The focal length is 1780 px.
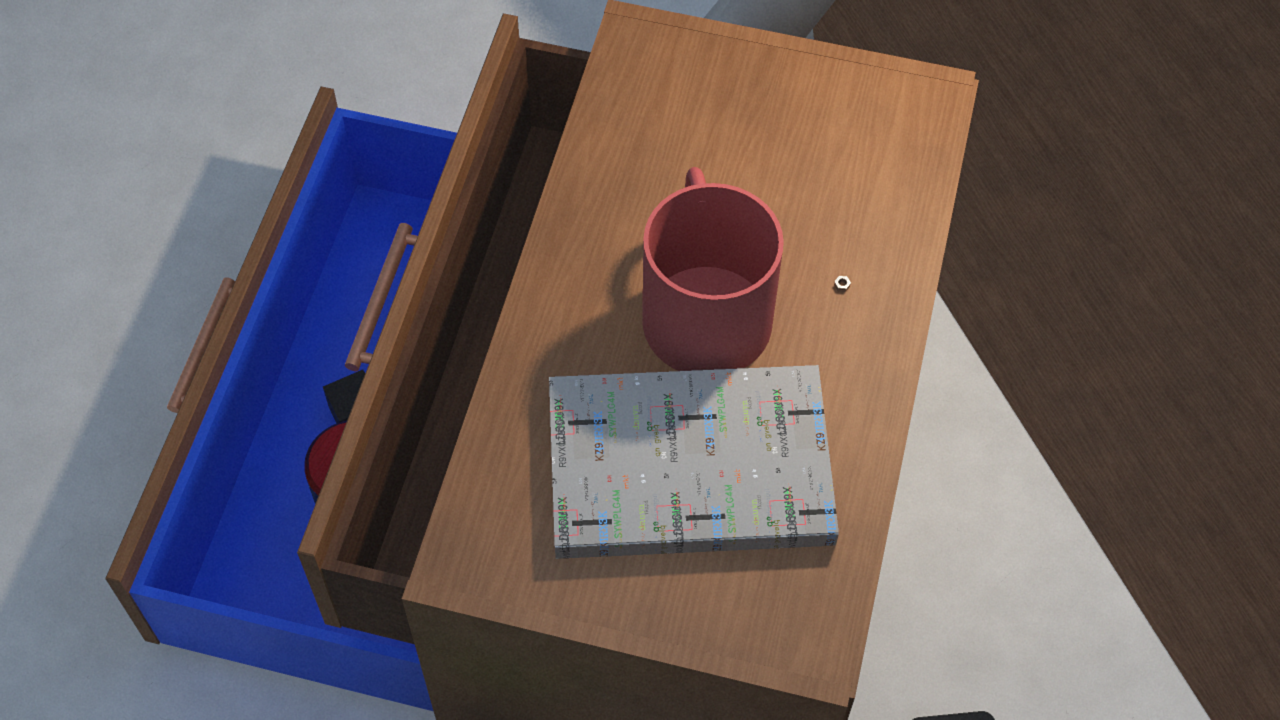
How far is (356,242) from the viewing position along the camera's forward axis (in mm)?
1590

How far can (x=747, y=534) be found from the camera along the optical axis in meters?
1.120

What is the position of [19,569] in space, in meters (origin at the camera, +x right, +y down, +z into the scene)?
(-0.505, 0.171, 1.447)

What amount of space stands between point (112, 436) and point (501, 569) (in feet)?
1.736

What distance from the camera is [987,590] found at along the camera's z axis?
4.736ft

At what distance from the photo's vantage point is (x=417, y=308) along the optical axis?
4.167 feet

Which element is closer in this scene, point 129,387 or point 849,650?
point 849,650

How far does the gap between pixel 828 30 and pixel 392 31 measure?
3.675ft

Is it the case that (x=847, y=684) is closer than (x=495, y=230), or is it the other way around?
(x=847, y=684)

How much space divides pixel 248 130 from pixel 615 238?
56.1 centimetres

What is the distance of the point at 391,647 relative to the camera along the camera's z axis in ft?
4.239

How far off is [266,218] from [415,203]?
0.191m

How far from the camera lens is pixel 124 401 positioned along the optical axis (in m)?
1.526

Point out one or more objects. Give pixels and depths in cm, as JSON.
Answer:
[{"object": "mug", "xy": [710, 260], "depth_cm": 123.1}]

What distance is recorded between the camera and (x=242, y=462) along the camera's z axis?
147.5 centimetres

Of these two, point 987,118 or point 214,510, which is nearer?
point 214,510

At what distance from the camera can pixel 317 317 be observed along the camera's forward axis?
1.550 meters

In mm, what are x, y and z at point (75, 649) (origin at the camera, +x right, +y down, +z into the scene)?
(-449, 230, 1413)
